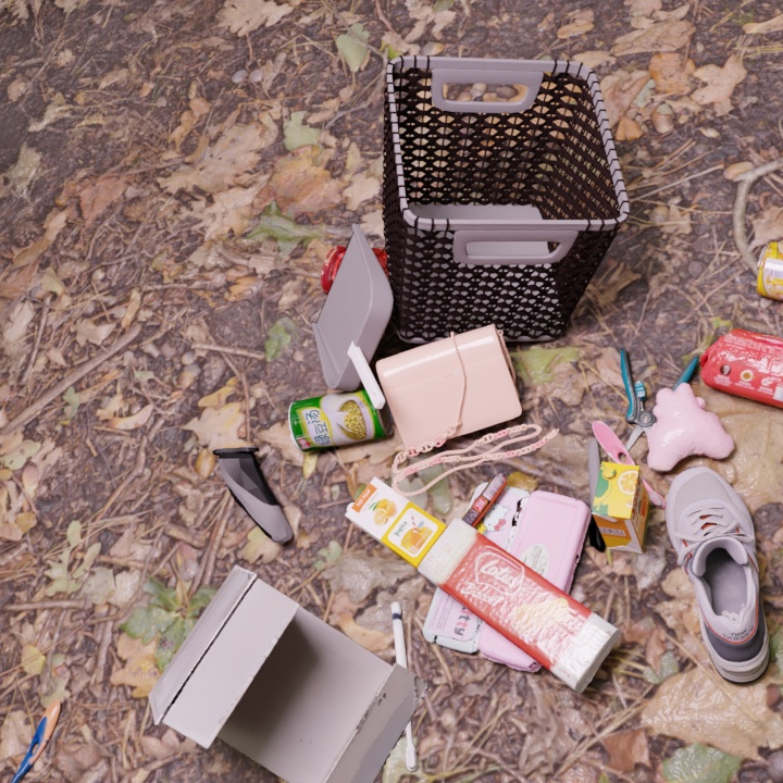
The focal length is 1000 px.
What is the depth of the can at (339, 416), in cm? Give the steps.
Opposite edges: (290, 429), (387, 411)
True span across the view: about 12.5 cm
Span in pixels = sqrt((387 - 290)^2 + (429 - 411)^2) = 99 px
Depth = focal length * true span / span in pixels = 1000 * 12.5 / 99 = 126.3 cm
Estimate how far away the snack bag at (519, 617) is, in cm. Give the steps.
Opposite edges: (431, 545), (601, 664)
True span across the view: about 22.2 cm
Span in pixels = sqrt((601 - 431)^2 + (664 - 545)^2) = 208 px
Depth = focal length * true span / span in pixels = 1000 * 22.2 / 208 = 106.7 cm
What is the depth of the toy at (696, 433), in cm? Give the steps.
Opposite edges: (668, 388), (668, 471)
True span across the view: about 9.5 cm
Span in pixels = 471 - 388 = 83 px
Depth = focal length * true span / span in pixels = 1000 * 9.5 / 83 = 114.5 cm
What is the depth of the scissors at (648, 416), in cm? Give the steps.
Opposite edges: (626, 352), (626, 448)
True span across the view: about 11.4 cm
Span in pixels = 448 - 352 = 96 px
Depth = focal length * true span / span in pixels = 1000 * 11.4 / 96 = 118.8 cm
